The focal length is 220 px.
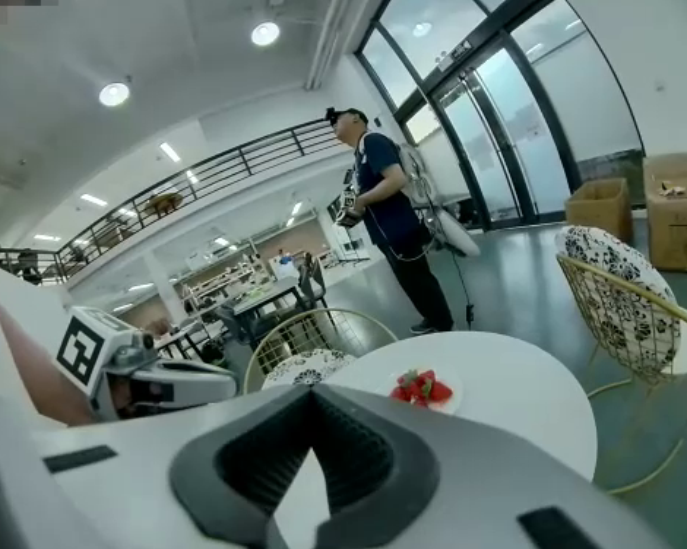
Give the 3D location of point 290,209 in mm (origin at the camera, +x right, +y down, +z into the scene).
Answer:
(-1172, -1466, 4754)

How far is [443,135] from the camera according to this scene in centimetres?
334.2

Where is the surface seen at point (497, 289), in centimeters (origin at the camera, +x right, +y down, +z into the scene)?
(149.4, 13.8, 195.4)

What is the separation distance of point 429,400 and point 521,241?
3.24 metres

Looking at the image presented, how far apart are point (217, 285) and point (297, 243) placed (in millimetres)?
2034

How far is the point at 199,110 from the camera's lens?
351.6cm

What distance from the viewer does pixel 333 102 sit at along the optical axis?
464.5 centimetres

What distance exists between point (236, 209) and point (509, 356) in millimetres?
4703

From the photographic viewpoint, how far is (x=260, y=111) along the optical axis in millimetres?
4095

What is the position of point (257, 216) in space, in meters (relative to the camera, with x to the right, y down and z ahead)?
(-1.802, -1.250, 4.427)

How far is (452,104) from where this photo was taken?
9.392ft

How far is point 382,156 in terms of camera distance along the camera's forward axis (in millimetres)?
1163

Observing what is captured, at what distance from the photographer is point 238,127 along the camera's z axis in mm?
3967

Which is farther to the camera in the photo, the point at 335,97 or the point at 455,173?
the point at 335,97

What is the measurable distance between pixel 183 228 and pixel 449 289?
4.67 m

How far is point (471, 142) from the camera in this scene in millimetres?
2987

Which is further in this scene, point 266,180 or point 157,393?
point 266,180

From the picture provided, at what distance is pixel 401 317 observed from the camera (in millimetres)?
2307

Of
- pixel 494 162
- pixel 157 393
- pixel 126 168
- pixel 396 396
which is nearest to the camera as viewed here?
pixel 157 393

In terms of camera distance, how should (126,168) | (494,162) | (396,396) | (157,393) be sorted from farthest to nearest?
(126,168) > (494,162) > (396,396) > (157,393)

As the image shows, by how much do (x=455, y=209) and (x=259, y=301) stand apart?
3.84 metres

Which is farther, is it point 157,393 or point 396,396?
point 396,396

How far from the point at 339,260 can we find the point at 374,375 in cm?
504.1
